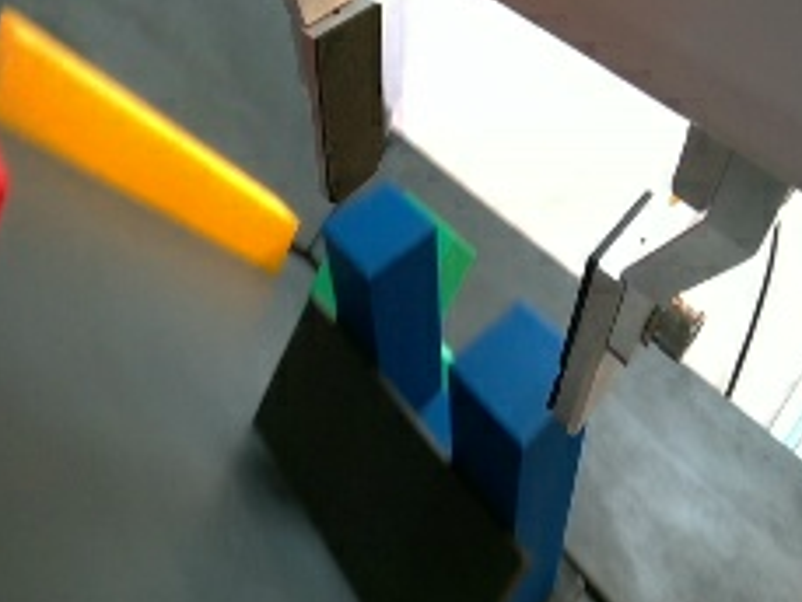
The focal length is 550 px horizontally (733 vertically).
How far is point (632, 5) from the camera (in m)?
0.063
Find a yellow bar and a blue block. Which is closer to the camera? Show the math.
Yellow bar: pixel (29, 85), depth ~ 28.5 cm
Blue block: pixel (506, 442), depth ~ 14.8 cm
Comparison: 14.8 < 28.5
Closer: blue block
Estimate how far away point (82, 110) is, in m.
0.305
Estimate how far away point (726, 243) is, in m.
0.085
